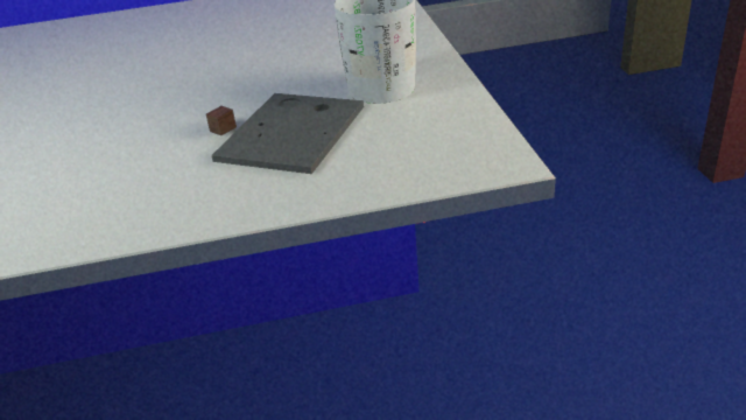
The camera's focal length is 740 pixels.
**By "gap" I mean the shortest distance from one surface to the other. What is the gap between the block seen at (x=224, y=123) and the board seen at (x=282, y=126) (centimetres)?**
1.5 cm

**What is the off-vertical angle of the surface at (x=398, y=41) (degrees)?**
2 deg

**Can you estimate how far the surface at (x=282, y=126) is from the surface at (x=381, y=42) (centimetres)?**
17.0 cm

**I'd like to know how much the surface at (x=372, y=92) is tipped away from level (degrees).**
85 deg

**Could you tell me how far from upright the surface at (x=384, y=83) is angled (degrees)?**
5 deg

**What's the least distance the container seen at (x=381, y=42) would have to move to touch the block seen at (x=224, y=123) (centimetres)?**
16.5 cm

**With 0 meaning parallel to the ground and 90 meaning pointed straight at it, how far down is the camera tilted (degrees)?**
34 deg

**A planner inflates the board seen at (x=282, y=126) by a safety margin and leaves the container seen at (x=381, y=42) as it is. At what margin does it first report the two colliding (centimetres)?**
1.1 cm

